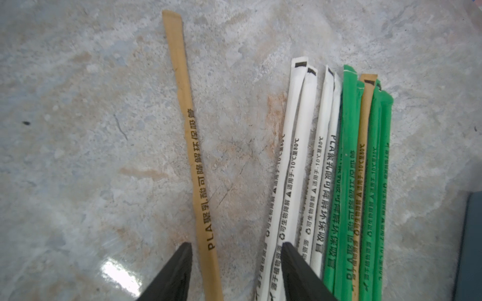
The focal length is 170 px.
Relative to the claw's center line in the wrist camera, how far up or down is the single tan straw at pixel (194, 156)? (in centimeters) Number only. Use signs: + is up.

3.3

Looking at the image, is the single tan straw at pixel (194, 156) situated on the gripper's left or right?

left

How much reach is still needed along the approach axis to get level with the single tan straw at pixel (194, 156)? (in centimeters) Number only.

4.0

